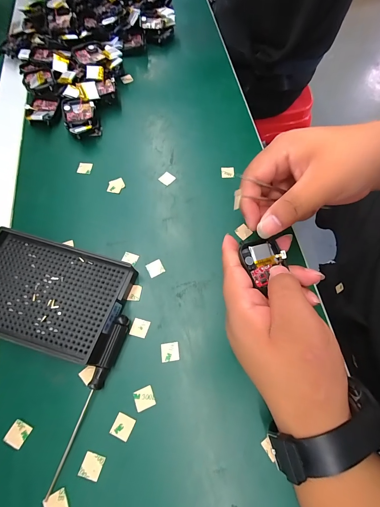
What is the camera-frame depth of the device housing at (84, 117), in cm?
32.4
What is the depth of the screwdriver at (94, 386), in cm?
20.6
